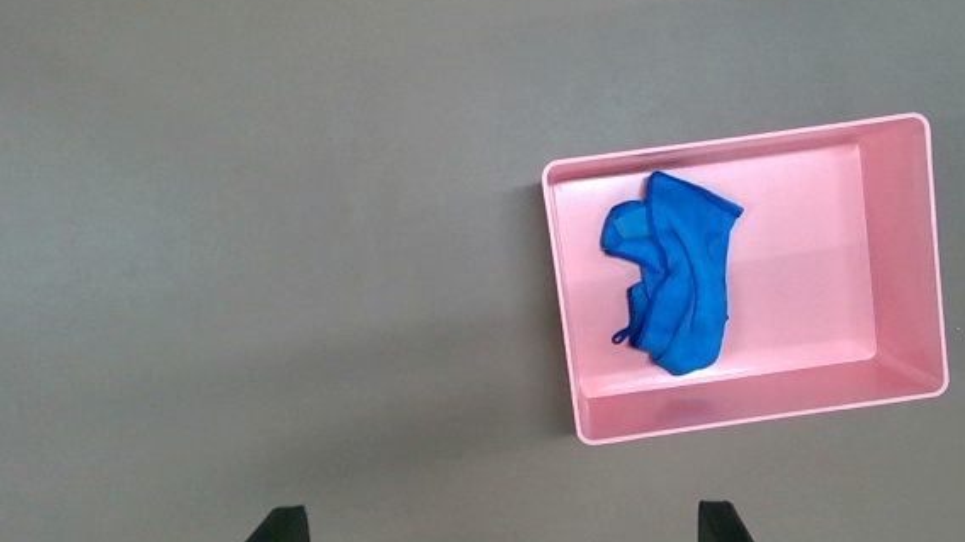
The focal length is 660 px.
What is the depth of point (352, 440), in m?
0.664
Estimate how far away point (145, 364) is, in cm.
65.4
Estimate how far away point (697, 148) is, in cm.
56.5
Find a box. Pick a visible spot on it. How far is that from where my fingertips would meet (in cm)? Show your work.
Where the fingertips would meet: pixel (504, 515), depth ~ 16.4 cm
Box: pixel (836, 308), depth ~ 64.9 cm
Ahead = object depth - fingertip depth = 64.9 - 16.4 = 48.5 cm
Right of the fingertips ~ 29.7 cm
Down from the fingertips ~ -2.8 cm
Straight-line distance = sqrt(ahead**2 + right**2 + down**2) = sqrt(48.5**2 + 29.7**2 + (-2.8)**2) = 56.9 cm
